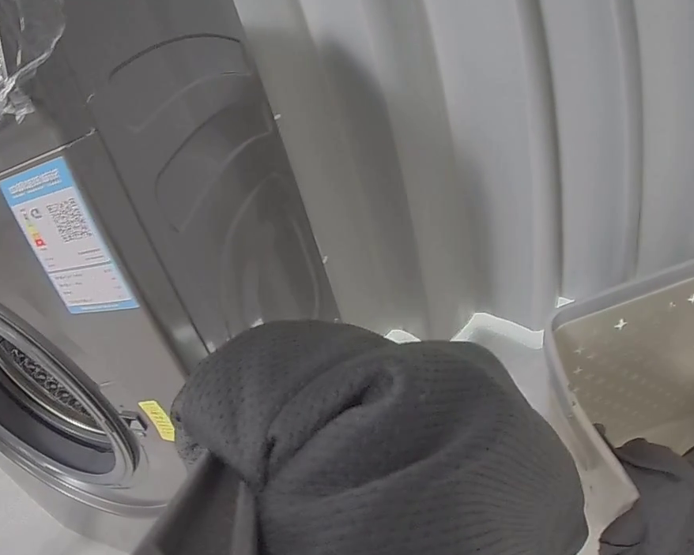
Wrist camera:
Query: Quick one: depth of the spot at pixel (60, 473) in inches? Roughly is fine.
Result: 19 inches
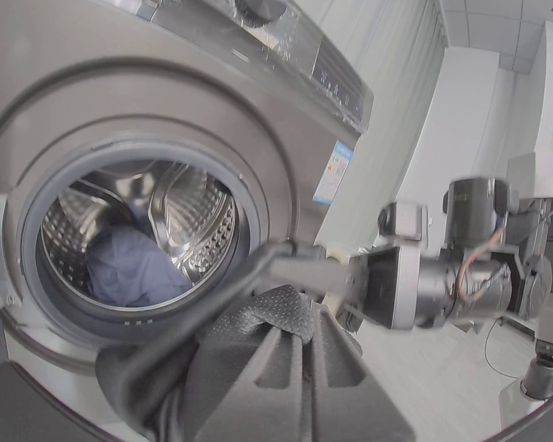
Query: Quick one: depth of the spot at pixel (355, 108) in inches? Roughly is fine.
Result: 12 inches
